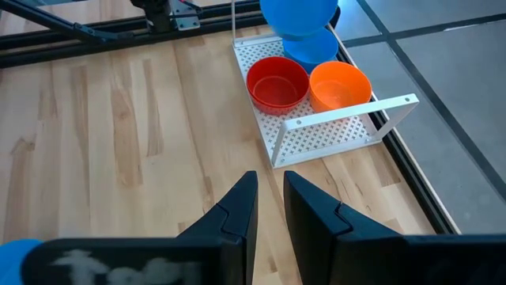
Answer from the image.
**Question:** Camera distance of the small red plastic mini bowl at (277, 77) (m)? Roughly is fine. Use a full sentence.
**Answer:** The small red plastic mini bowl at (277, 77) has a depth from the camera of 0.54 m.

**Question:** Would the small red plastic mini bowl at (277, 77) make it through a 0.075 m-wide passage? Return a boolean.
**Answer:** false

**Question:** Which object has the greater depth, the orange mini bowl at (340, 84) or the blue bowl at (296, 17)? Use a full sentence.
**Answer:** From the camera's viewpoint, the farther of the orange mini bowl at (340, 84) and the blue bowl at (296, 17) is the orange mini bowl.

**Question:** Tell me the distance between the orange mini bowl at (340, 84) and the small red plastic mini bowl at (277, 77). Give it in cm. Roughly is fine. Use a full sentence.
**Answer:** The direct distance between the orange mini bowl at (340, 84) and the small red plastic mini bowl at (277, 77) works out to 13 cm.

